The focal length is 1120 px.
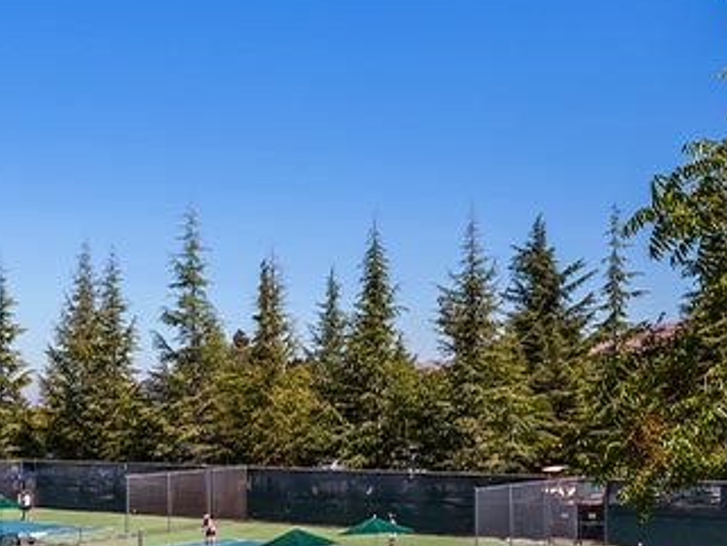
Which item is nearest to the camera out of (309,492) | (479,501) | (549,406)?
(479,501)

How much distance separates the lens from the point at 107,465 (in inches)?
1875

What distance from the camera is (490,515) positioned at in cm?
3773

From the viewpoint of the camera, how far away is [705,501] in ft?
128

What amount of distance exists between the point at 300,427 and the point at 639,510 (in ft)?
166

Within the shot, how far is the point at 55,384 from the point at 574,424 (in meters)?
30.6

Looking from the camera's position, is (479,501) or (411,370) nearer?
(479,501)

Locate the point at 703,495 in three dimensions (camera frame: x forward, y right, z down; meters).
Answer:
(38.99, 11.18, 7.49)

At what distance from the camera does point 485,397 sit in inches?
2072

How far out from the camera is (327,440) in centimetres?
5689

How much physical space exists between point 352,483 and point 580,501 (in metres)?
8.45

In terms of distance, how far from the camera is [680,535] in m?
39.1

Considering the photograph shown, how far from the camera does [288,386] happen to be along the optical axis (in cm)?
6051

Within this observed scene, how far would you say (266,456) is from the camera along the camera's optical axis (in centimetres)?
5867

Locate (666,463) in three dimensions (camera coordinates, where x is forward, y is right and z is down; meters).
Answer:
(7.53, 1.93, 1.24)

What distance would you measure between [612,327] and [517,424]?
13890 mm

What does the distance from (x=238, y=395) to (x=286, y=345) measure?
1020cm

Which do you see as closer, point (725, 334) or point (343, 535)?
point (725, 334)

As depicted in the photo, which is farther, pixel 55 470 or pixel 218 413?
pixel 218 413

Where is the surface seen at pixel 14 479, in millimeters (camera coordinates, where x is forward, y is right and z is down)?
(49308, -15941, 9389)

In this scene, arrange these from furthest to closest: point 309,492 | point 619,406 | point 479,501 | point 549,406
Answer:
point 549,406
point 309,492
point 479,501
point 619,406

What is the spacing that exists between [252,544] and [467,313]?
27875 mm

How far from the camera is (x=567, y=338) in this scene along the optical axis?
6629 centimetres
